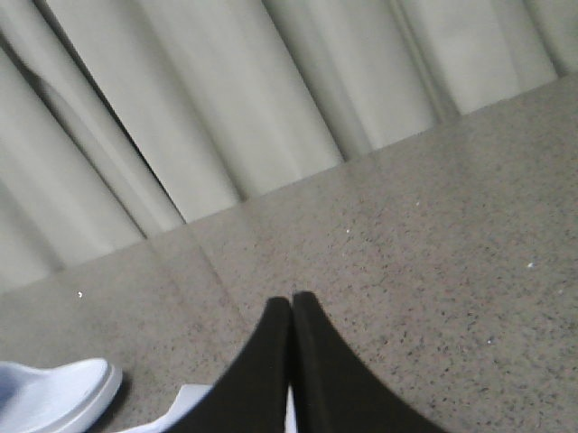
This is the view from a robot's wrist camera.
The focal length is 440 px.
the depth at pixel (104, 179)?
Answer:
0.682 meters
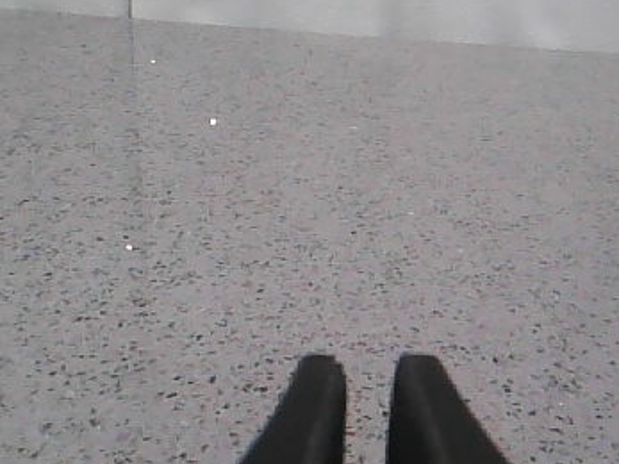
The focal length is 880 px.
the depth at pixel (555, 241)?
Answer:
0.351 meters
